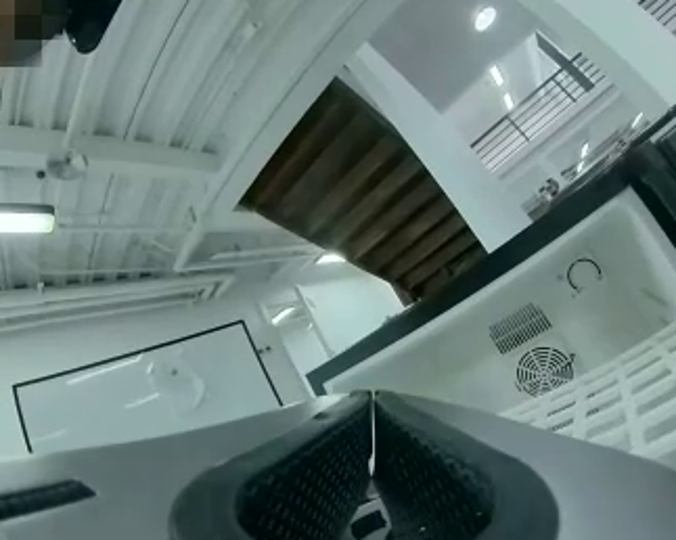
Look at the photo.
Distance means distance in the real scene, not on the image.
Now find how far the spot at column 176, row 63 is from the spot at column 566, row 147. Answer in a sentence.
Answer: The spot at column 566, row 147 and the spot at column 176, row 63 sit about 4.94 m from each other.
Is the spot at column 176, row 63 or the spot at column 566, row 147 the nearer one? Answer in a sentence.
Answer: Of the spot at column 176, row 63 and the spot at column 566, row 147, the camera is closer to the spot at column 176, row 63.
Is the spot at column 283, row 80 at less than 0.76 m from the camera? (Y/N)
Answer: N.
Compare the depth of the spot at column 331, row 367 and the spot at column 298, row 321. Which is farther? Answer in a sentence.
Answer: From the camera's viewpoint, the farther of the spot at column 331, row 367 and the spot at column 298, row 321 is the spot at column 298, row 321.
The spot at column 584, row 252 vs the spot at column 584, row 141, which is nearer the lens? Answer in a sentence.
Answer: In the comparison between the spot at column 584, row 252 and the spot at column 584, row 141, the closer to the camera is the spot at column 584, row 252.
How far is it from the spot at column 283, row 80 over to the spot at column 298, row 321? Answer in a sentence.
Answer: Going straight from the spot at column 283, row 80 to the spot at column 298, row 321 covers 2.79 m.
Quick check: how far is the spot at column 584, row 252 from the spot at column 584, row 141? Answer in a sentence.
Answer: distance from the spot at column 584, row 252 to the spot at column 584, row 141 is roughly 4.95 m
